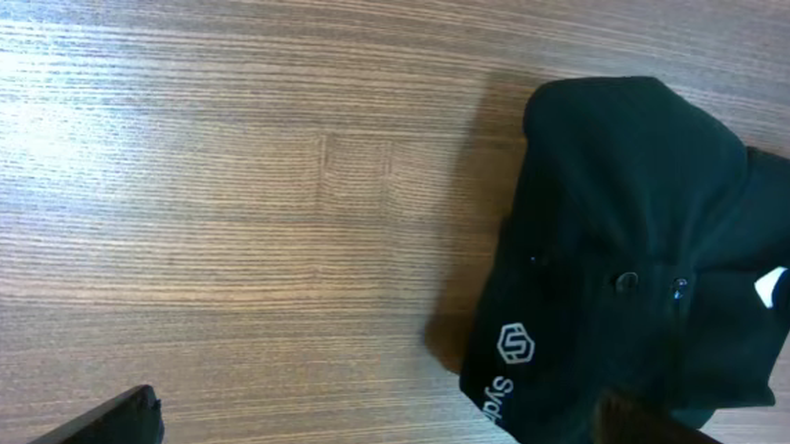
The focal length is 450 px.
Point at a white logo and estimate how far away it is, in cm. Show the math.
Location: (513, 343)
Endpoints: (510, 323), (520, 362)
Apparent span = √((520 - 510)² + (362 - 323)²) = 40 px
Physical span ≈ 2.2 cm
Depth = focal length · physical span / apparent span = 450 · 2.2 / 40 = 24.8 cm
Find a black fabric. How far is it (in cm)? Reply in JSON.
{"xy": [662, 213], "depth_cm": 23.9}
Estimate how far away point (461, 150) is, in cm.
25.9
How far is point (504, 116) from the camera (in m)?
0.260
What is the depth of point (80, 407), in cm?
24.6
